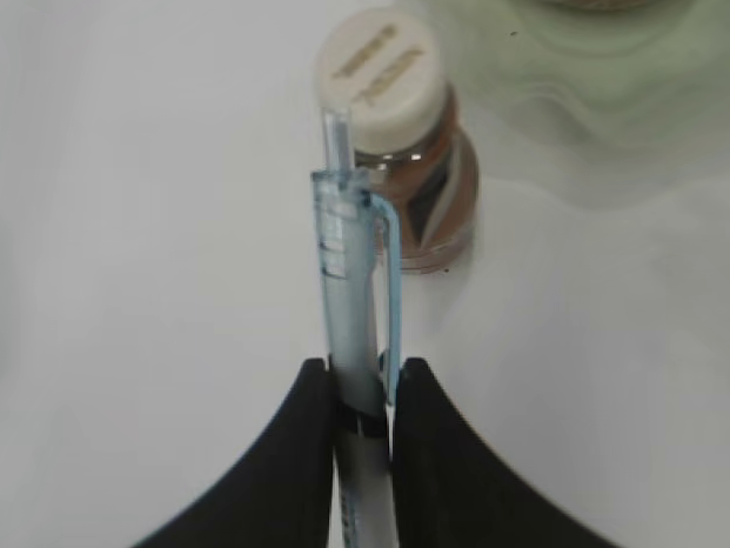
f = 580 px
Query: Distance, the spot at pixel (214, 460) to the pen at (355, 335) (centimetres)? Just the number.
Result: 21.6
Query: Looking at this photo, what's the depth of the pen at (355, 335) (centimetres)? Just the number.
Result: 10.7
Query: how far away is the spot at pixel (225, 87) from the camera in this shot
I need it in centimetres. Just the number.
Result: 31.8
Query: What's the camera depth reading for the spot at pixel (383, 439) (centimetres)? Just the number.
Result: 11.4
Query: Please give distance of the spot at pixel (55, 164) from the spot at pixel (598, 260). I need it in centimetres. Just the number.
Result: 29.9
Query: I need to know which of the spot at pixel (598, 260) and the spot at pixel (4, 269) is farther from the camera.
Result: spot at pixel (4, 269)
